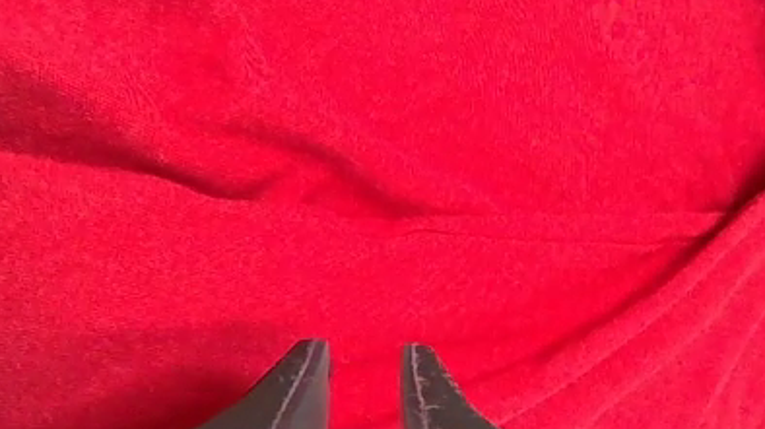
Measured at the fingertips, my distance to the red cloth at column 167, row 92 is 73 mm.
